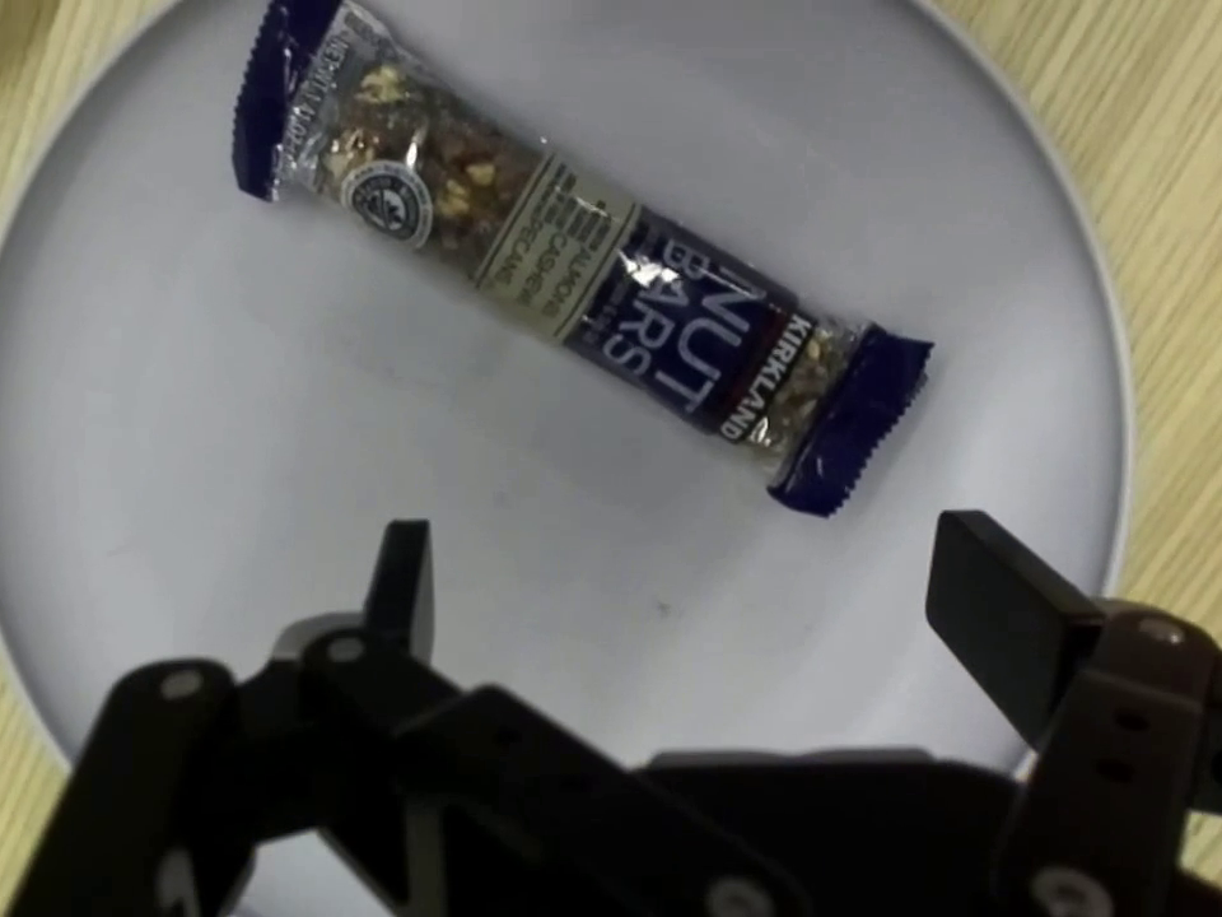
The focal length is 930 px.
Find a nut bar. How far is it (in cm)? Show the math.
Location: (789, 380)
Edge pixels: (249, 67), (884, 436)
Apparent size = √((884 − 249)² + (436 − 67)²) = 734 px
Actual size ≈ 16.0 cm
Distance = focal length × actual size ÷ apparent size = 930 × 16.0 ÷ 734 = 20.3 cm
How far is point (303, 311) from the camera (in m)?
0.218
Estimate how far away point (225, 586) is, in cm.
23.1
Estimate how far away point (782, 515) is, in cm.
22.4
